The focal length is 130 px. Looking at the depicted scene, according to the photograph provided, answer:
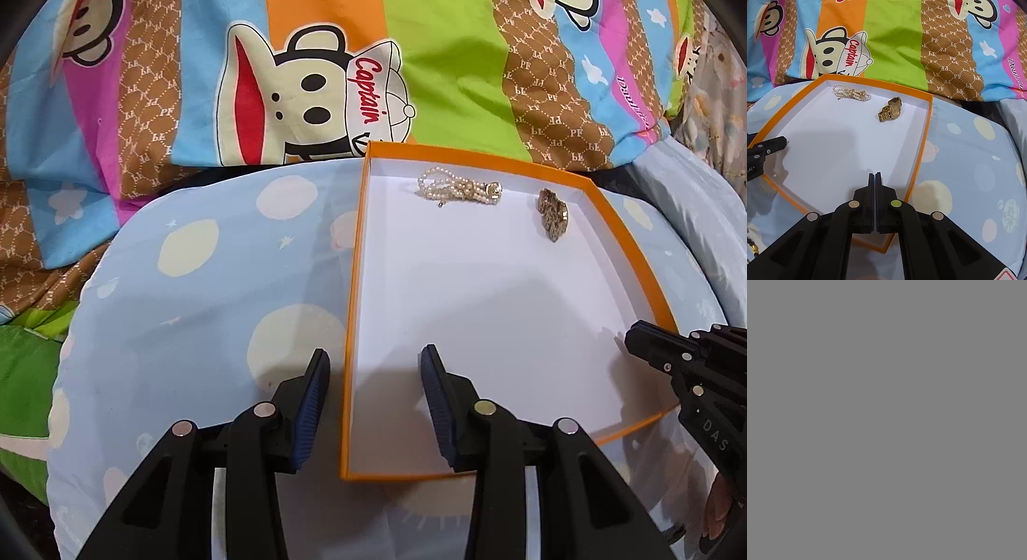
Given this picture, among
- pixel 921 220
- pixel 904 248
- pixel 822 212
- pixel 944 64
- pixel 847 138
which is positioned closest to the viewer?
pixel 904 248

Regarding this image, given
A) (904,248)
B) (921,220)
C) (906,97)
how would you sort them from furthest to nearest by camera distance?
1. (906,97)
2. (921,220)
3. (904,248)

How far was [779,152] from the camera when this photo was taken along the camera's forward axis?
143 mm

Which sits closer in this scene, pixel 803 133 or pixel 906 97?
pixel 803 133

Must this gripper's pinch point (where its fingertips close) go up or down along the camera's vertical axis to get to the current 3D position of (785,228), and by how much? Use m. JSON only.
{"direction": "down", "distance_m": 0.053}

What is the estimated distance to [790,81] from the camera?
32.3 centimetres

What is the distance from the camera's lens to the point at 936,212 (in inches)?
2.64

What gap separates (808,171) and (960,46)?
41.2 centimetres

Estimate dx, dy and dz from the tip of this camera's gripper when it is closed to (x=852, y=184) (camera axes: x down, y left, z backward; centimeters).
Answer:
(0.5, 2.5, -0.3)

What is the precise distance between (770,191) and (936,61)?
1.266ft

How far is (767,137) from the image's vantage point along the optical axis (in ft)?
0.447

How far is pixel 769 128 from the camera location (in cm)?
14.0

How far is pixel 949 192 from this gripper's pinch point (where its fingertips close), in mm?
81

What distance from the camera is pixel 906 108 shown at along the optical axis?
0.205 metres

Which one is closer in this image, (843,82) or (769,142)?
(769,142)

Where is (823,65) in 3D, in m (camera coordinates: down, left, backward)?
(-0.194, 0.157, -0.276)

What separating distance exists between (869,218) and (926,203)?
0.076m

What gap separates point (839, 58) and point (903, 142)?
279 mm

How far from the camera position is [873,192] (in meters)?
0.091

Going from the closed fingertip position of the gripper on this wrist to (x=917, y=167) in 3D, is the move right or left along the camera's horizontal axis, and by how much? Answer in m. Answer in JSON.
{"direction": "right", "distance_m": 0.039}

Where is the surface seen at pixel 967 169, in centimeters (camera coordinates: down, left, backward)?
(3.6, -10.4, -14.6)

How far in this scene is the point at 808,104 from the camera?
206mm

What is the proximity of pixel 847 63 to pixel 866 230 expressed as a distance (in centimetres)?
34.4

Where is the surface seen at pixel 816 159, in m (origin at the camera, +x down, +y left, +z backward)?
(0.023, 0.085, -0.145)

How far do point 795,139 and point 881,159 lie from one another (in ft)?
0.418

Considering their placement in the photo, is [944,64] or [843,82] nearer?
[843,82]

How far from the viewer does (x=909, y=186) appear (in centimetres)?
12.3
